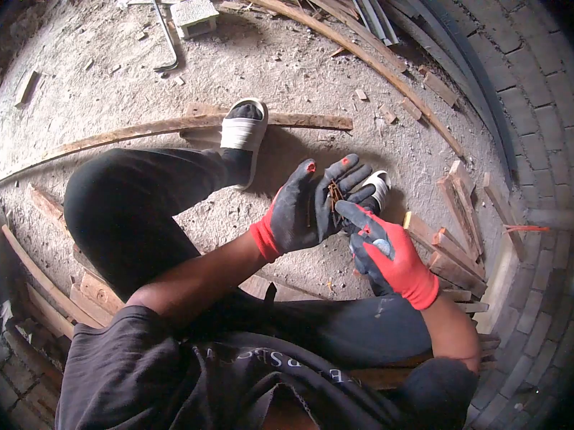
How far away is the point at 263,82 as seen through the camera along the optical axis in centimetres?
69.0

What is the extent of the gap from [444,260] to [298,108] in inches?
35.00

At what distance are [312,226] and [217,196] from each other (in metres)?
0.444

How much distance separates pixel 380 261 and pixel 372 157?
2.120 ft

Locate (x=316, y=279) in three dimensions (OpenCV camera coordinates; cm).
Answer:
(10.7, 22.7, 75.4)

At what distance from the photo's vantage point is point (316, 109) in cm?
72.8

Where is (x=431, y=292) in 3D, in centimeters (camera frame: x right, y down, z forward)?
(19.6, 10.3, 23.7)

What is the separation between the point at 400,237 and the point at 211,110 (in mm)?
636

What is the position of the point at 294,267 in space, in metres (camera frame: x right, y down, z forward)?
(0.025, 0.181, 0.741)

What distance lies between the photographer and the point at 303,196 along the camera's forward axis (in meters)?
0.312

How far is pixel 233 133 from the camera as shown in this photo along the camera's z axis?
553 millimetres

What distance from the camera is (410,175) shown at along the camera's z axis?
826mm

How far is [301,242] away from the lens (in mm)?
324

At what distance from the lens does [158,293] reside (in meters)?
0.253

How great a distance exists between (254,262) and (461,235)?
3.646ft

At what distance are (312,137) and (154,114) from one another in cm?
57.2

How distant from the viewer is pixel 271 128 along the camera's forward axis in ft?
2.294

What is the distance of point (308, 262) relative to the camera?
0.743 metres
